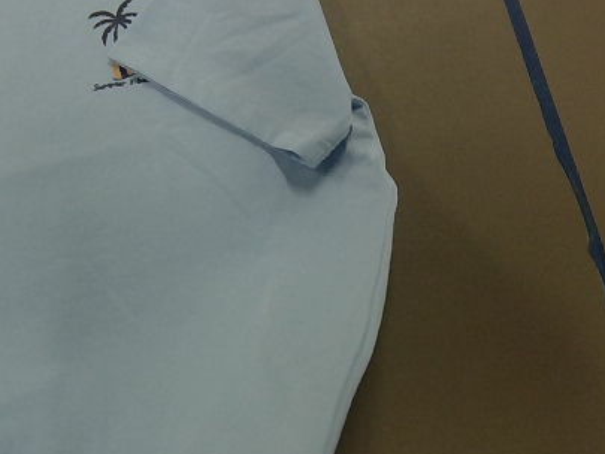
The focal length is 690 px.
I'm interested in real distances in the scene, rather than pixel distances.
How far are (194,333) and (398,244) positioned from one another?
14.1 cm

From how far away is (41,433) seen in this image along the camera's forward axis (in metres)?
0.42

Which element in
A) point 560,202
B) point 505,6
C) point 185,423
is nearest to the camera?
point 185,423

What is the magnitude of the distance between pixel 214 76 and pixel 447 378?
0.827ft

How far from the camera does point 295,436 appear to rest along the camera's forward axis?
407 millimetres

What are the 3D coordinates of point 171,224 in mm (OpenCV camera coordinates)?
(-87, -1, 452)

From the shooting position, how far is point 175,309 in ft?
1.43

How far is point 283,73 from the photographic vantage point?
47.9 centimetres

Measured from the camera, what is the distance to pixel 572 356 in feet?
1.41

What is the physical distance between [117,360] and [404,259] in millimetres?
192

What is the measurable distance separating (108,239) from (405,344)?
20.2 cm

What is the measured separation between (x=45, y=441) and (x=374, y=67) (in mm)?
324

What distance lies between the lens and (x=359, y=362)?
421mm

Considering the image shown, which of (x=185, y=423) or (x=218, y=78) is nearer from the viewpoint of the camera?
(x=185, y=423)

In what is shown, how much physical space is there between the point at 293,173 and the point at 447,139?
10.4cm

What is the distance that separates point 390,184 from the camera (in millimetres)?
457

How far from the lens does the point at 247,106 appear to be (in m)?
0.47

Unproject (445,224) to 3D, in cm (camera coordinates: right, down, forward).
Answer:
(9.1, -0.2, 45.1)

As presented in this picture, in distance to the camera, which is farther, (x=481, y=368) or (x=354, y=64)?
(x=354, y=64)

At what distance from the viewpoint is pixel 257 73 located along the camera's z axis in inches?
18.87

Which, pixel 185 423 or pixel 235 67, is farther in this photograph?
pixel 235 67

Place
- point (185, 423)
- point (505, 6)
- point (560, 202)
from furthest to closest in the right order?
point (505, 6) → point (560, 202) → point (185, 423)

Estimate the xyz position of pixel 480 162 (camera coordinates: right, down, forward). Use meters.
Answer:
(0.116, -0.043, 0.461)
